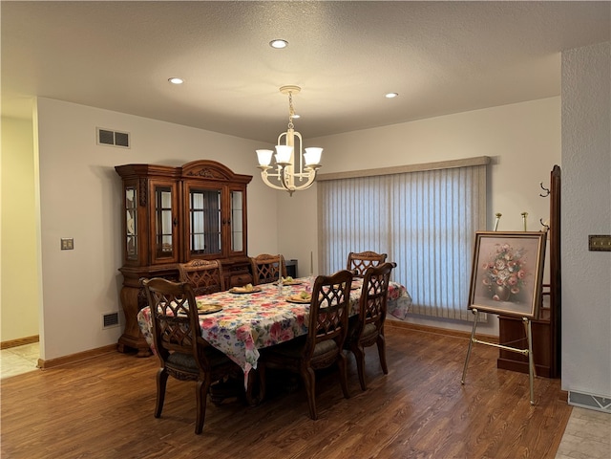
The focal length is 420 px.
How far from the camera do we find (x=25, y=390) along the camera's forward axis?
11.4 feet

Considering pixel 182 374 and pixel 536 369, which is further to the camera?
pixel 536 369

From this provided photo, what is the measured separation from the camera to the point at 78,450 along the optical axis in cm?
251

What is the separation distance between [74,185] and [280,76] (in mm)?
2380

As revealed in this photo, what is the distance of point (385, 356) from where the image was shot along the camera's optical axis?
3.83 metres

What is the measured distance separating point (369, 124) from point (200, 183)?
2186 millimetres

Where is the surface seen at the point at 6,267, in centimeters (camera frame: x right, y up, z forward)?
(-335, -42, 475)

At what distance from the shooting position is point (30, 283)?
16.3 ft

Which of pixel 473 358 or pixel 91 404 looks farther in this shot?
pixel 473 358

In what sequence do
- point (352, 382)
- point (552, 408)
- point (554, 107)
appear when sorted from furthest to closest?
point (554, 107)
point (352, 382)
point (552, 408)

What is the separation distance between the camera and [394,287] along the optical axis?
393 centimetres

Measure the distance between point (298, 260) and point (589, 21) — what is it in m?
4.50

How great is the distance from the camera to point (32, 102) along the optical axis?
411cm

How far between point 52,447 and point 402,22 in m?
3.31

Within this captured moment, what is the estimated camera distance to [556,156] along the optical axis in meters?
4.19

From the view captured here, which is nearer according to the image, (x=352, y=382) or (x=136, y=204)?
(x=352, y=382)

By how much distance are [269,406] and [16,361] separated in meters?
2.88

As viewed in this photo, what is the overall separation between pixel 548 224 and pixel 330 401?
2.77m

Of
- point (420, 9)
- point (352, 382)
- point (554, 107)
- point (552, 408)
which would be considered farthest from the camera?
point (554, 107)

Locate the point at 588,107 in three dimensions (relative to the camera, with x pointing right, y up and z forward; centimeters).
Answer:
(197, 85, 296)

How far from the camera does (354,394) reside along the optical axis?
3252 mm

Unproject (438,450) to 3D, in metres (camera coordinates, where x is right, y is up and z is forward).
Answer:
(0.76, -1.27, 2.44)

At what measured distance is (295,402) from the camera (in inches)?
123
